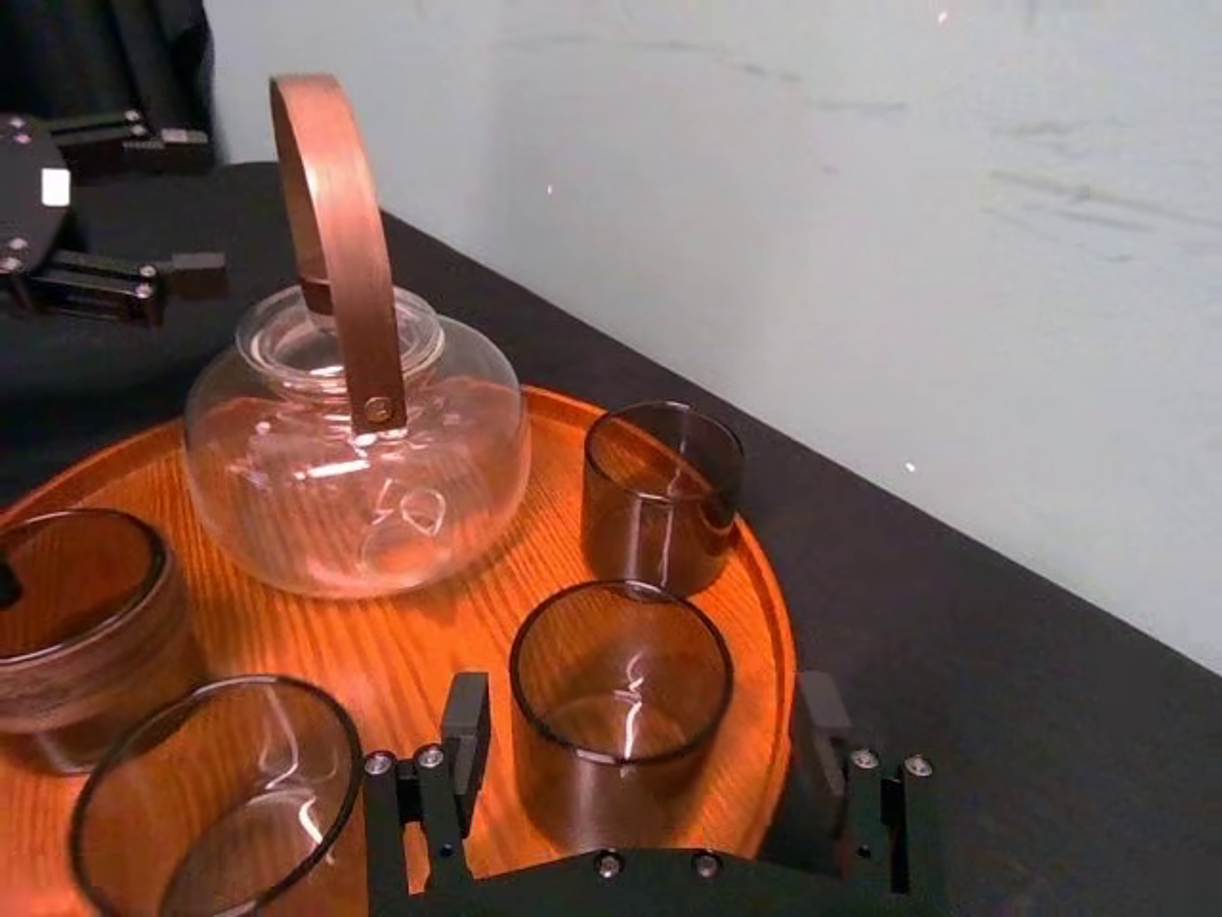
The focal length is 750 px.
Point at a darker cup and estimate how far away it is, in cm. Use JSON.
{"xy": [663, 467], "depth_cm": 33.9}
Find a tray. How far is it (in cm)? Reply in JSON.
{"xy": [384, 654], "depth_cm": 28.9}
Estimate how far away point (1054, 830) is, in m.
0.25
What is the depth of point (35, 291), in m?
0.27
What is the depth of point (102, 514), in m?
0.26
